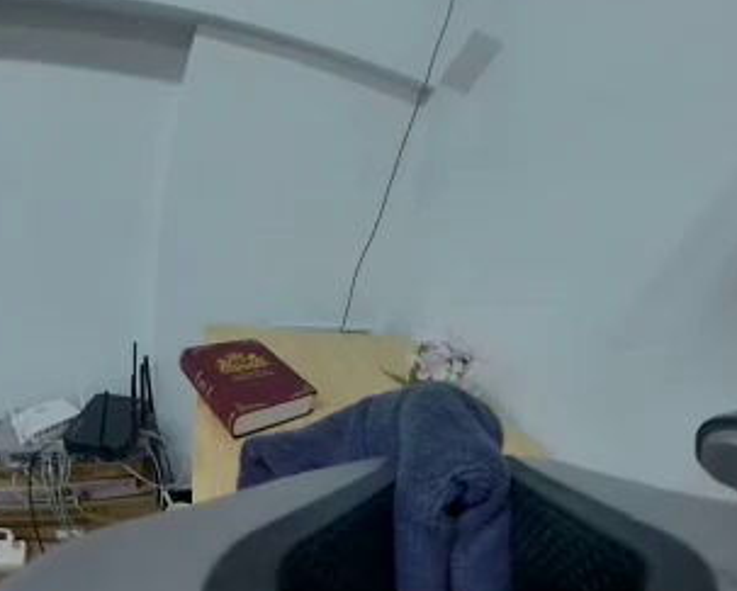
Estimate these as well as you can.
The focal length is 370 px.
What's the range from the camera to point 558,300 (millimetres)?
About 696 millimetres from the camera.
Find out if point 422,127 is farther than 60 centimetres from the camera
Yes.
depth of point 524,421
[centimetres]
Approximately 77.0 centimetres.
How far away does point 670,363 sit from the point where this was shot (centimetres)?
That's 47.9 centimetres.
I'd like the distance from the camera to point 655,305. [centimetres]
It's about 50.7 centimetres away.
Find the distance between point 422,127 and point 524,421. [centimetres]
It comes to 87.4 centimetres.
